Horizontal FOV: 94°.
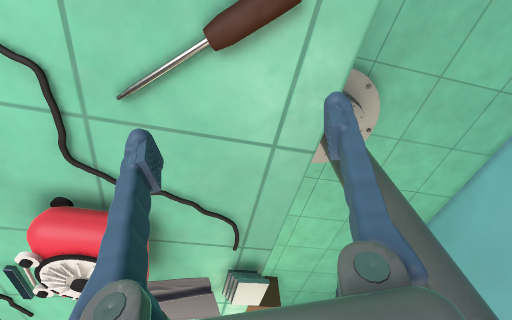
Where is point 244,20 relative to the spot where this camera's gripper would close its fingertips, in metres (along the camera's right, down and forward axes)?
(-0.002, -0.142, 0.107)

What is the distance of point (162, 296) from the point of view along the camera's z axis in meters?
0.70

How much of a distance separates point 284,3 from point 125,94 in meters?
0.24

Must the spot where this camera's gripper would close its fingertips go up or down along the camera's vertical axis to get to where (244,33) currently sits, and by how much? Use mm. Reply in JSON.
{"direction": "up", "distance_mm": 133}

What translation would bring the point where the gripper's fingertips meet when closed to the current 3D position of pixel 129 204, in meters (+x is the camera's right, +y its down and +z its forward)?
(-0.047, 0.043, -0.064)

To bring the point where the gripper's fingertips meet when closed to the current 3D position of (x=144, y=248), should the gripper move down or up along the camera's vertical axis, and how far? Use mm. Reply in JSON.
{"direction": "down", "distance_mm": 62}

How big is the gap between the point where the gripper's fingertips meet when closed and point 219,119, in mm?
215

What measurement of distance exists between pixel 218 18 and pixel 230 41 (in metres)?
0.03

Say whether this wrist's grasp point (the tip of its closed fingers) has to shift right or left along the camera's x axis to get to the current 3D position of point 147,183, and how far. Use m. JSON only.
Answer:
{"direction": "left", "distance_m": 0.054}

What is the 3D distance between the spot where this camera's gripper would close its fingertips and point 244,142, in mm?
234

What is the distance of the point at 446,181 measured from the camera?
1591mm

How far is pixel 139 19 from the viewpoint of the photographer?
0.30 meters

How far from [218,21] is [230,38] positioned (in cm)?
2.3

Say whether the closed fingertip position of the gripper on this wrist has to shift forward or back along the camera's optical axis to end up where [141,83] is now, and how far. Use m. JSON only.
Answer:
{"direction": "forward", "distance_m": 0.156}

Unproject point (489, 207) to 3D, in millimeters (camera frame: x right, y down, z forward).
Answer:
(1416, 288, 1454)

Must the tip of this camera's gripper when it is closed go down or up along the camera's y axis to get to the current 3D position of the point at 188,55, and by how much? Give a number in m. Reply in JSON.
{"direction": "up", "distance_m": 0.114}

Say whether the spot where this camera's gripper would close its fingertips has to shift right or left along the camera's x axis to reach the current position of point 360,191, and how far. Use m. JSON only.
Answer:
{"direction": "right", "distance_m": 0.053}

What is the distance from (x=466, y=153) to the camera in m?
1.46

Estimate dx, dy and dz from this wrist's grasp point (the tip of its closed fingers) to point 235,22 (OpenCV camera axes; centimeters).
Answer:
(-1.2, -14.0, 10.8)

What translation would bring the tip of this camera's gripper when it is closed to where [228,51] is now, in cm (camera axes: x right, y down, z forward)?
(-2.5, -12.4, 14.8)
